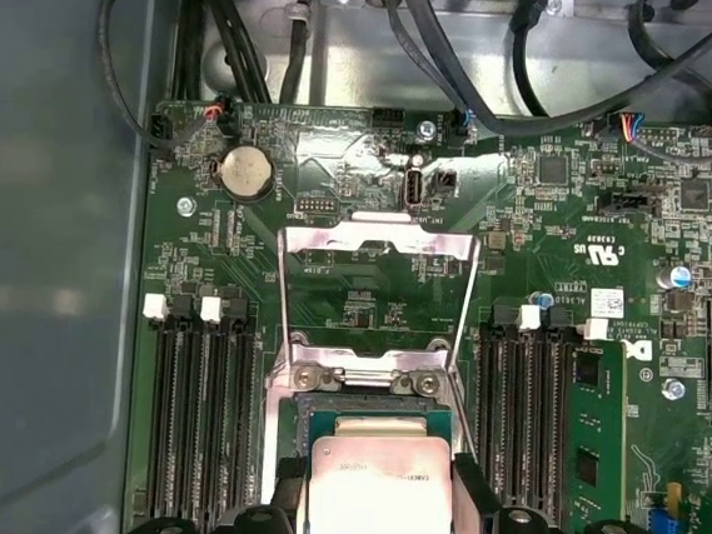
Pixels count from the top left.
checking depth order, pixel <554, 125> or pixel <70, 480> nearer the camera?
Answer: pixel <70, 480>
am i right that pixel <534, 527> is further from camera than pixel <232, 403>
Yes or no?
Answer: No.
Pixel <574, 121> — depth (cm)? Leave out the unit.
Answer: 19.5
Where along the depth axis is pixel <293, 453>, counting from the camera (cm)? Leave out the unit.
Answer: 18.5
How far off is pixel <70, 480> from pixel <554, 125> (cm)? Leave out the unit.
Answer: 21.1
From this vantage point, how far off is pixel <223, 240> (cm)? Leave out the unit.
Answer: 19.6
